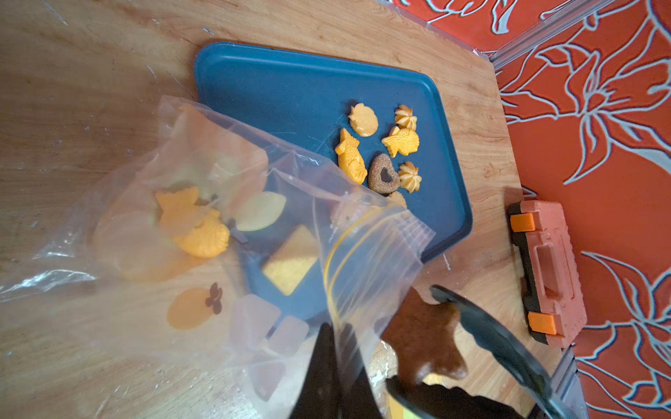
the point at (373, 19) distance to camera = 372 millimeters
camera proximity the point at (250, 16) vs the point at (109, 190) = the point at (109, 190)
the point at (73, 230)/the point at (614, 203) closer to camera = the point at (73, 230)
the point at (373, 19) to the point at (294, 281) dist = 387 millimeters
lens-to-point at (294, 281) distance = 209 millimeters
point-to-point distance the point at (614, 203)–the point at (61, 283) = 886 millimeters
